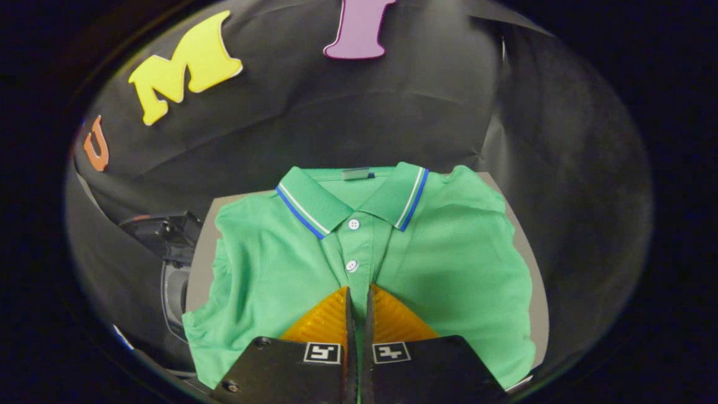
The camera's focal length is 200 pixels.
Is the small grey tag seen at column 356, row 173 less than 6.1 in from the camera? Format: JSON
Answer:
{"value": false}
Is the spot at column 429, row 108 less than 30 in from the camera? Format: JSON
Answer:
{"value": true}
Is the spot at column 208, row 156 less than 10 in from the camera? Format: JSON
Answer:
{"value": false}
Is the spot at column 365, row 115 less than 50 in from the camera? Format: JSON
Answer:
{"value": true}
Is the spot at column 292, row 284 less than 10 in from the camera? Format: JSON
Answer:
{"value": true}
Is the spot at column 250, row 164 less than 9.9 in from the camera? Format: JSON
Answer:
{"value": false}
